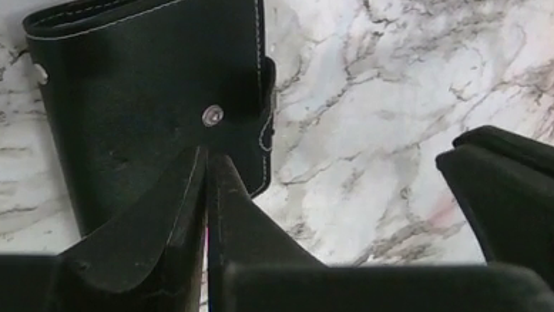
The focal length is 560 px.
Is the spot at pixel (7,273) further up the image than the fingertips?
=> No
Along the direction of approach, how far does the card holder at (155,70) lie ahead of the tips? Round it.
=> Approx. 4 cm
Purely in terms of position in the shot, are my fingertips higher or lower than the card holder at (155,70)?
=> Lower
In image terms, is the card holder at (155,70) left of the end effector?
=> Yes
